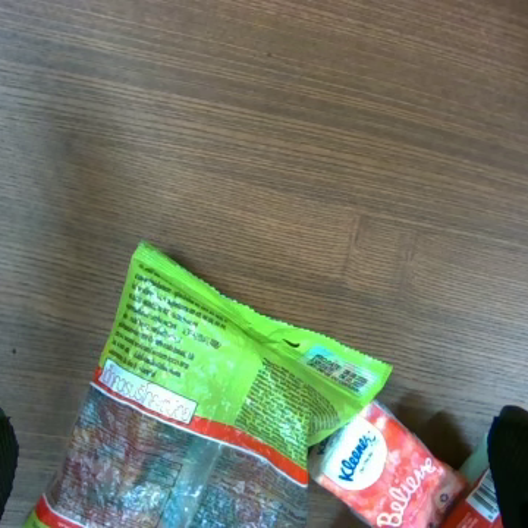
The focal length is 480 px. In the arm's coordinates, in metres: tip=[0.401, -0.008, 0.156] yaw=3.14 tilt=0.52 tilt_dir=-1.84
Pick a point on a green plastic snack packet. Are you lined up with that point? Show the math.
Green plastic snack packet: at (226, 387)
Where the gripper would land: (211, 348)
Gap right in the image ≈ 0.007 m
Gap up in the image ≈ -0.018 m
Image right, in the arm's axes = (cos(yaw), sin(yaw)) = (cos(3.14), sin(3.14)) = (-1.000, 0.002)
Image up, in the arm's axes = (-sin(yaw), cos(yaw)) = (-0.002, -1.000)
Move = gap right × image right + gap up × image up = 0.007 × (-1.000, 0.002) + (-0.018) × (-0.002, -1.000) = (-0.007, 0.018) m
New position = tip + move = (0.401, -0.008) + (-0.007, 0.018) = (0.394, 0.010) m
Distance to move = √((-0.007)² + 0.018²) = 0.019 m
Lined up (within 0.02 m)? 0.019 < 0.02, so yes
